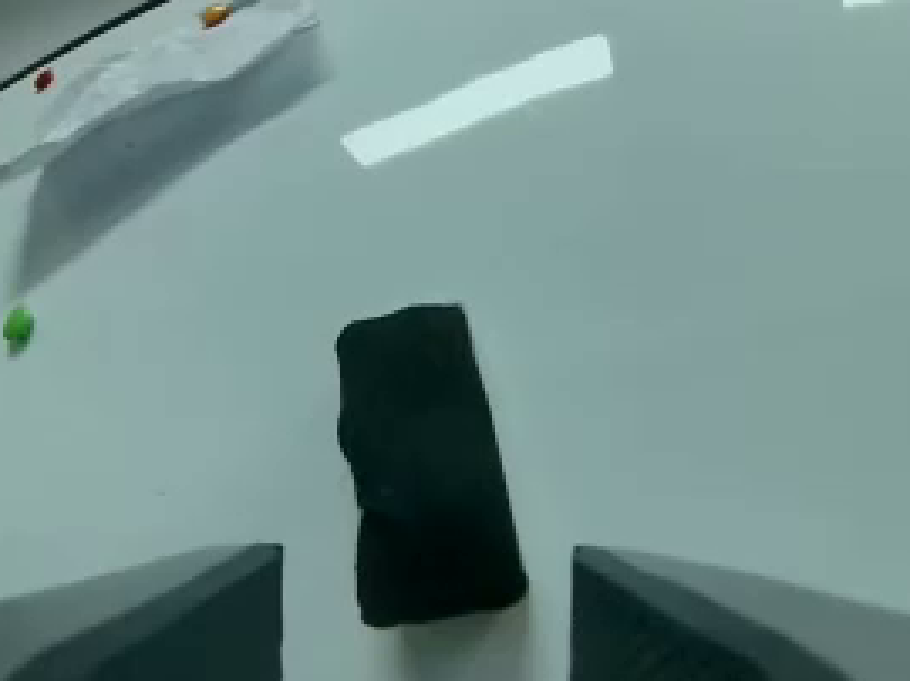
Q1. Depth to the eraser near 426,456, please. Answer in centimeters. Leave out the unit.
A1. 16.1

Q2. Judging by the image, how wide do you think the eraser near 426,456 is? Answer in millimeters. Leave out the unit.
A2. 50

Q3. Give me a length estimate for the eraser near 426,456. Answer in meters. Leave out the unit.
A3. 0.105

